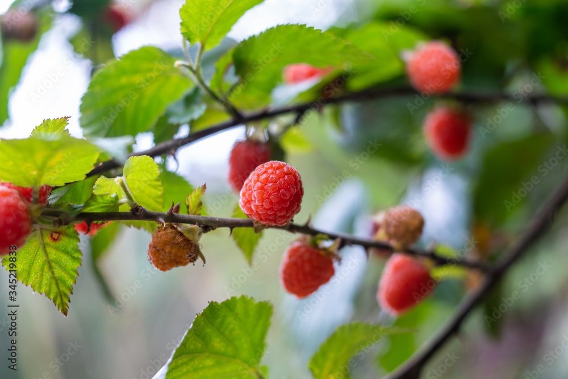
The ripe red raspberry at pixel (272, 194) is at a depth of 15.6 centimeters.
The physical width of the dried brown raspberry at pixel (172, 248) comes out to 1.2 centimeters.
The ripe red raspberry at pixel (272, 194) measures 1.7 centimeters across.
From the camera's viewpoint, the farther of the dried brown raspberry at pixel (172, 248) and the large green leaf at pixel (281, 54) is the large green leaf.
